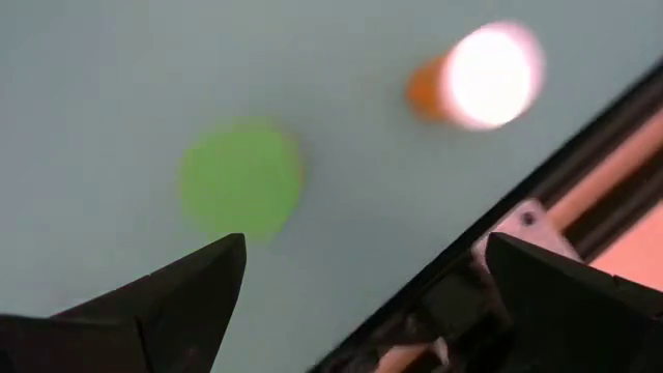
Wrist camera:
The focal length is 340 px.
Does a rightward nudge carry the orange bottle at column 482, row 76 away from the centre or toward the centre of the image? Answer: away from the centre
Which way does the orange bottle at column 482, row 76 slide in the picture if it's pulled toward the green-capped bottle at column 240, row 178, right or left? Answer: left
